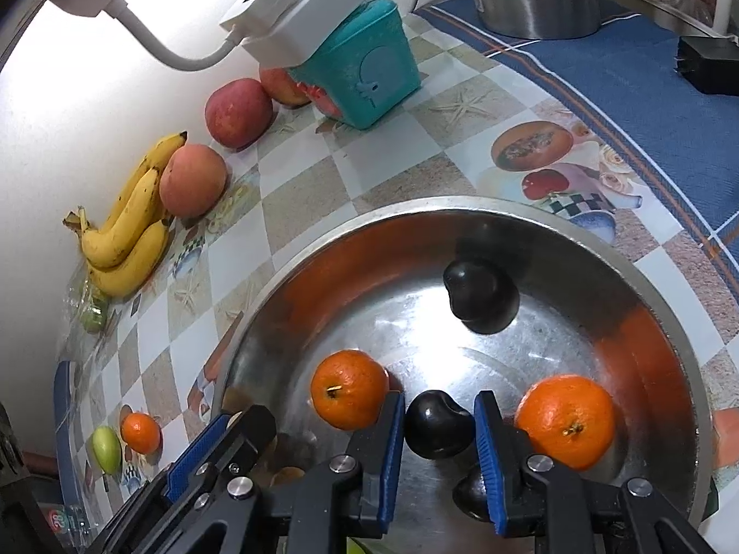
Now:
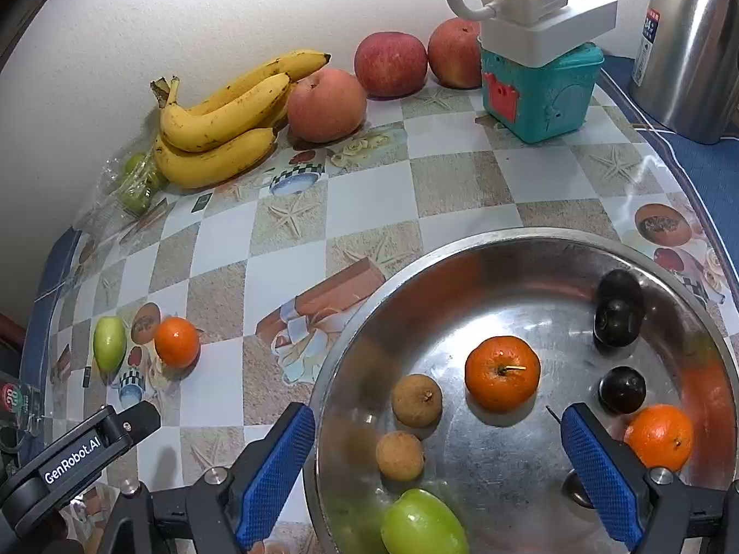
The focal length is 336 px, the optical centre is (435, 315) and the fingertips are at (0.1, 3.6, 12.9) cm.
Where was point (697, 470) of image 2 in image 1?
[648, 441]
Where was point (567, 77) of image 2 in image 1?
[356, 47]
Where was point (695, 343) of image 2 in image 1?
[592, 279]
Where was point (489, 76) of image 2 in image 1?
[300, 85]
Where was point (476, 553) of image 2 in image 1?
out of view
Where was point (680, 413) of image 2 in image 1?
[577, 384]
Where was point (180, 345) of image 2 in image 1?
[141, 435]
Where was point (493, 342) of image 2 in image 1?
[327, 361]
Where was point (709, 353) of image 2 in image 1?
[613, 286]
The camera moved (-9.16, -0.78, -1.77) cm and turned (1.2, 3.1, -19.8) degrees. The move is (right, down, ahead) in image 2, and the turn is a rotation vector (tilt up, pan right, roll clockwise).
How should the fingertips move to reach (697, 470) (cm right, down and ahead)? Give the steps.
In image 1: (648, 441)
Lens distortion: too large to triangulate
Depth ≈ 13.4 cm
Right of the camera ≈ 15.2 cm
Down from the camera ≈ 9.0 cm
Offset = (right, down, depth) - fingertips = (15.2, 9.0, 13.4) - (0.1, 3.6, 12.9) = (15.1, 5.4, 0.5) cm
Is that point where the fingertips would close? no
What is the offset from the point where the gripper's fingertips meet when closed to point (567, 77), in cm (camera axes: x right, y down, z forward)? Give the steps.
In image 1: (356, 47)
Lens distortion: too large to triangulate
Depth ≈ 17.9 cm
Right of the camera ≈ 9.3 cm
Down from the camera ≈ -16.8 cm
Offset = (right, down, depth) - fingertips = (9.3, -16.8, 17.9) - (0.1, 3.6, 12.9) = (9.2, -20.4, 5.0) cm
Is that point where the fingertips would close? no
